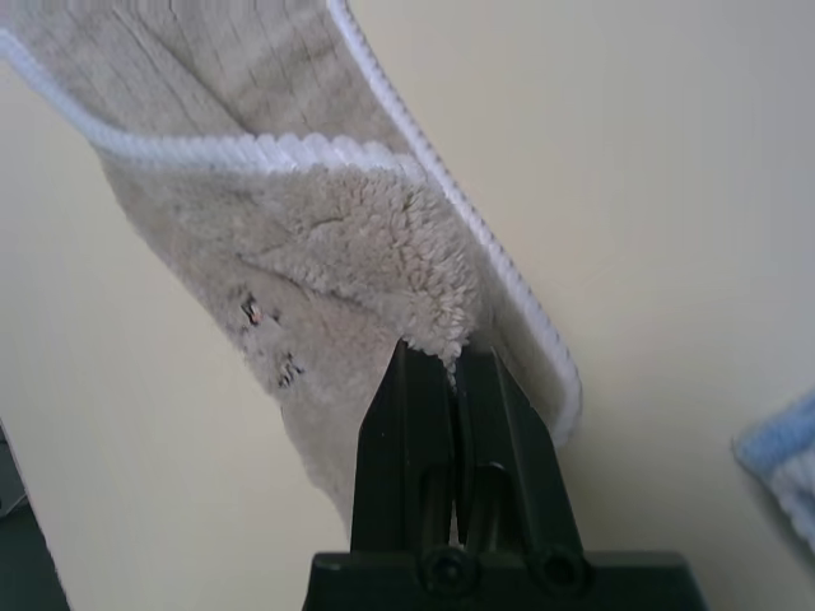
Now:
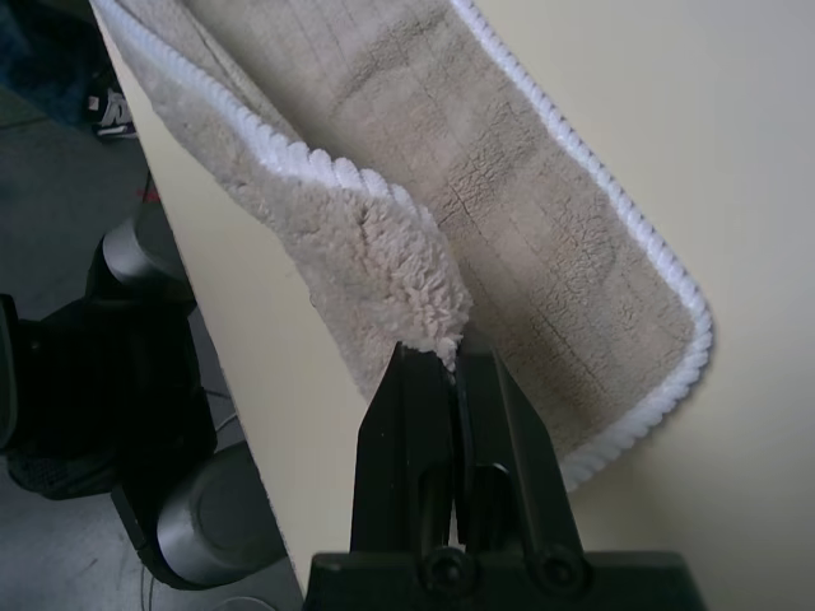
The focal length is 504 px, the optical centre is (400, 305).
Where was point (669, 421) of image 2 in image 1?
hidden
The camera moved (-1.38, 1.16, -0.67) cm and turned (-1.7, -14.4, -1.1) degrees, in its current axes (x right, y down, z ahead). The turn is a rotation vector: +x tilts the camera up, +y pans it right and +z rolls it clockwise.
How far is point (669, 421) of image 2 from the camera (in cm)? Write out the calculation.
In image 1: hidden, so can't triangulate
Depth by eye ~ 16.7 cm
